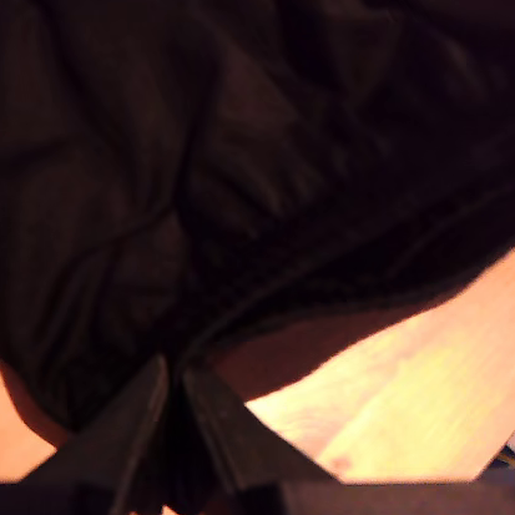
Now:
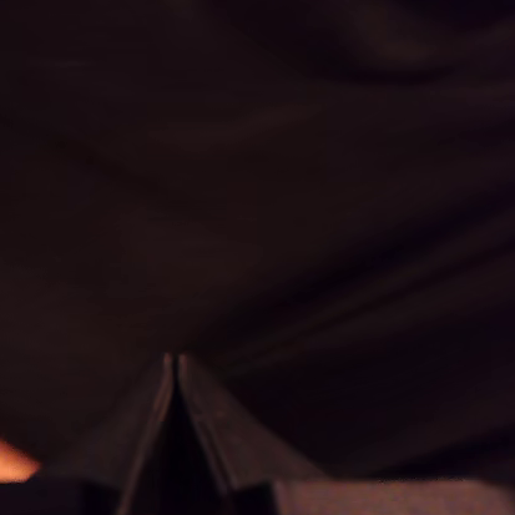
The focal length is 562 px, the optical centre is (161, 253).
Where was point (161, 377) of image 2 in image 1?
on the gripper
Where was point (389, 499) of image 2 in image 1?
on the gripper
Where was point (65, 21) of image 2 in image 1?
out of view
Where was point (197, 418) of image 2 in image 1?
on the gripper
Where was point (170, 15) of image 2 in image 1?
out of view
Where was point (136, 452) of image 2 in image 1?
on the gripper
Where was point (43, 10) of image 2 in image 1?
out of view
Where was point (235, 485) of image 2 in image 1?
on the gripper
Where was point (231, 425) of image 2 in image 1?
on the gripper
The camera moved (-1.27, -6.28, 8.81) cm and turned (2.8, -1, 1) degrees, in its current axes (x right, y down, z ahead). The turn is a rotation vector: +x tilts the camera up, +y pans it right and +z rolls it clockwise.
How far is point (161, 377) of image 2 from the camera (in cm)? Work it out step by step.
Same point in image 1: it moves with the camera, so can't triangulate
Estimated depth ≈ 11.6 cm
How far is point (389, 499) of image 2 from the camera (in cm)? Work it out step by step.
Same point in image 1: it moves with the camera, so can't triangulate
Estimated depth ≈ 5.5 cm
